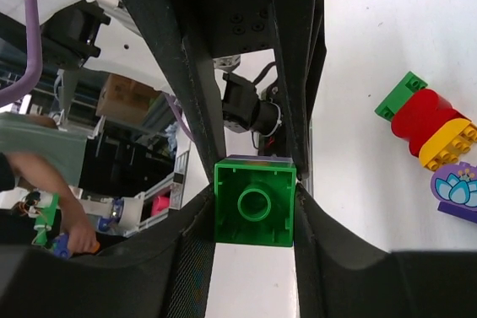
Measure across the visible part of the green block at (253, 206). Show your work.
Actual size ≈ 3.3 cm
Endpoints: (252, 243), (255, 162)
Apparent size = √((255 − 252)² + (243 − 162)²) = 81 px
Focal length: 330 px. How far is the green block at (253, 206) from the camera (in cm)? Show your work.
Distance = focal length × actual size ÷ apparent size = 330 × 3.3 ÷ 81 = 13.4 cm
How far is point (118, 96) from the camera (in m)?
4.003
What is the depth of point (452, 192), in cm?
31.3
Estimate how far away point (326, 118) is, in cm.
53.9
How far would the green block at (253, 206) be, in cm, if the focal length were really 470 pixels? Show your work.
Distance = focal length × actual size ÷ apparent size = 470 × 3.3 ÷ 81 = 19.1 cm
